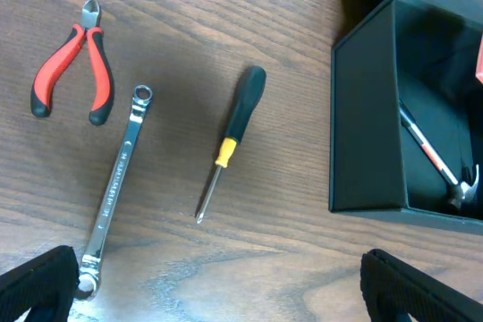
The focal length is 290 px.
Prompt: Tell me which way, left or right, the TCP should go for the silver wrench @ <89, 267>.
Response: left

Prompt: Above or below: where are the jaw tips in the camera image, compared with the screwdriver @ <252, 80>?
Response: below

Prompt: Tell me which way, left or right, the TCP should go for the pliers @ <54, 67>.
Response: left

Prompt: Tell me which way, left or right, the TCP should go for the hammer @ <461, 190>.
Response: right

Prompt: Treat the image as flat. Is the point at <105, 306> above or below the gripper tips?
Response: below

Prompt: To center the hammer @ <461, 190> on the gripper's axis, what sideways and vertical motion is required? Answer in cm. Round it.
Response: right: 26 centimeters; down: 9 centimeters

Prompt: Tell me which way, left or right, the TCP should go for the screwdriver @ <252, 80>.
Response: right

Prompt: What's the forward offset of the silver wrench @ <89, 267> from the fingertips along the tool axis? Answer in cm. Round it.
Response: 8 centimeters

